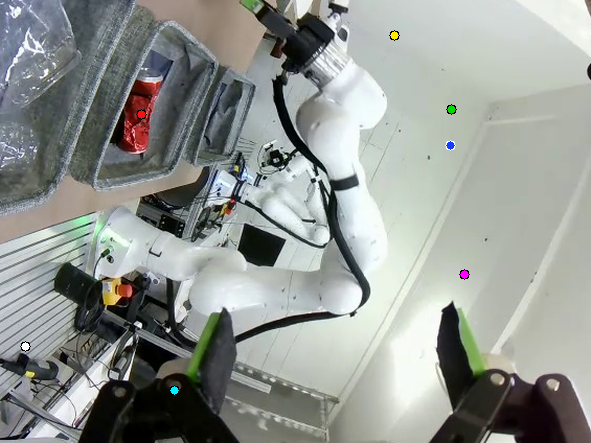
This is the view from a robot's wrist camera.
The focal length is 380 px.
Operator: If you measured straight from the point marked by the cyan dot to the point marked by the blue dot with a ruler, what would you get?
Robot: 4.06 m
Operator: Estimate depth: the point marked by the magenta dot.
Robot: 2.91 m
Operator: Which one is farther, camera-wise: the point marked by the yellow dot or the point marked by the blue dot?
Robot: the point marked by the blue dot
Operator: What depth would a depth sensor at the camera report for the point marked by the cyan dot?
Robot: 0.09 m
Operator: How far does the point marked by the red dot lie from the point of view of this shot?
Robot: 0.51 m
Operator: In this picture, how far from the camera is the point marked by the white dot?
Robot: 0.68 m
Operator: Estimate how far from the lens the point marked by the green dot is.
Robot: 3.65 m
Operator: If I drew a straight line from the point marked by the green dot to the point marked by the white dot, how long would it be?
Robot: 4.00 m
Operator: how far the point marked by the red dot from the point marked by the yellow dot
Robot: 3.34 m
